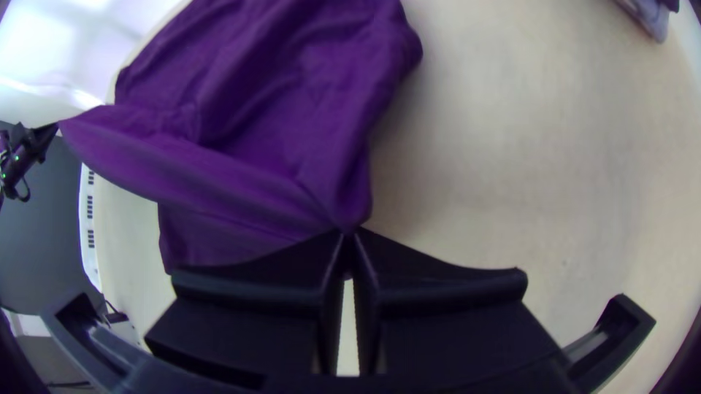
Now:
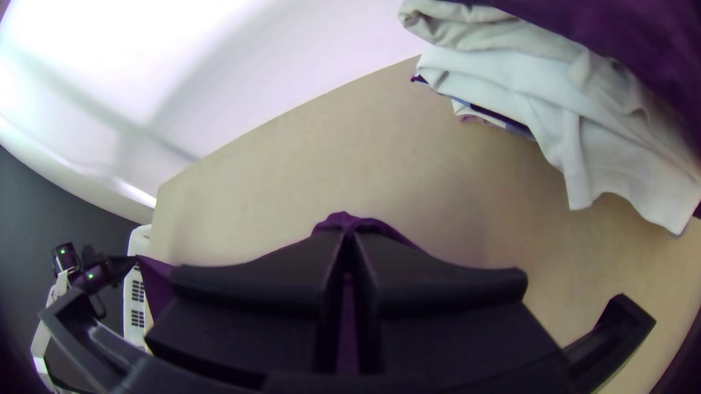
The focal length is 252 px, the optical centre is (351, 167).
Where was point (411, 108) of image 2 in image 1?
out of view
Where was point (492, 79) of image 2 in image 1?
out of view
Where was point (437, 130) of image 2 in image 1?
out of view
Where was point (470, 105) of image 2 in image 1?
out of view
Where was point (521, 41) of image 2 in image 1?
out of view
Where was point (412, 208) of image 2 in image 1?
out of view
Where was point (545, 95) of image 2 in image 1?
out of view
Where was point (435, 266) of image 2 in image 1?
on the gripper
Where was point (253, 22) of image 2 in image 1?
out of view
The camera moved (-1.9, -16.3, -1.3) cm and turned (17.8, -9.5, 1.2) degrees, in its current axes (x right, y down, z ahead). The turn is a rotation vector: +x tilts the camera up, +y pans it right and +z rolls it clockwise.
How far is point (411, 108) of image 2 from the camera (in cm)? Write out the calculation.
Match in image 1: out of view, so can't triangulate
Depth by eye ≈ 28.6 cm
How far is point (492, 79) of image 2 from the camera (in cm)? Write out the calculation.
Match in image 1: out of view, so can't triangulate
Depth by eye ≈ 15.4 cm
